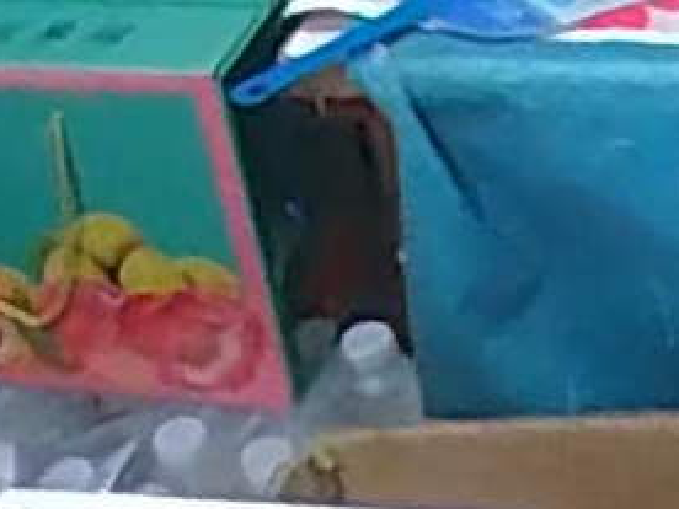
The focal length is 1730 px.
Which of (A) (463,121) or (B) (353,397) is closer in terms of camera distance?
(A) (463,121)

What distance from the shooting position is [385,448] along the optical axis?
87.3cm

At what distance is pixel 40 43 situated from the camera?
0.974 metres

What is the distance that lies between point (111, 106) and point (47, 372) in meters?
0.221

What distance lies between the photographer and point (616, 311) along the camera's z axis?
0.821 m

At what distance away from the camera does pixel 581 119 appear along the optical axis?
75.2 cm

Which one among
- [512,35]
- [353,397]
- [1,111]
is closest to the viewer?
[512,35]

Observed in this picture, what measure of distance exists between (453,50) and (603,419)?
0.204 metres

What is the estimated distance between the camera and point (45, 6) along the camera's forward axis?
3.290 ft

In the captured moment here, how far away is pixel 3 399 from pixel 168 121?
0.256 metres

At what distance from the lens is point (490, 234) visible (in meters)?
0.810

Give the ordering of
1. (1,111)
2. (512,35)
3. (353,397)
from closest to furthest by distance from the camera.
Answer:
1. (512,35)
2. (1,111)
3. (353,397)

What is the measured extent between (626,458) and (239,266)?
269mm

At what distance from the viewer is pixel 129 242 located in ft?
3.328

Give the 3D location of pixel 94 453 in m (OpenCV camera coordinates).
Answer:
(-0.145, 0.119, 1.070)

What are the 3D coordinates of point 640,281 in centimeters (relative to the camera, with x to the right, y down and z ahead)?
(14.1, 1.3, 80.5)

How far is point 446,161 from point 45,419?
1.334 ft

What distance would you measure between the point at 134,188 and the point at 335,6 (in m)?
0.234

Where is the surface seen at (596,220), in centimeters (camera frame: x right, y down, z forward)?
(11.8, -1.6, 78.8)

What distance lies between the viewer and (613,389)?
0.847 m

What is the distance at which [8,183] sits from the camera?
1.009 metres

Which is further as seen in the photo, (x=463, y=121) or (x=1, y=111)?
(x=1, y=111)
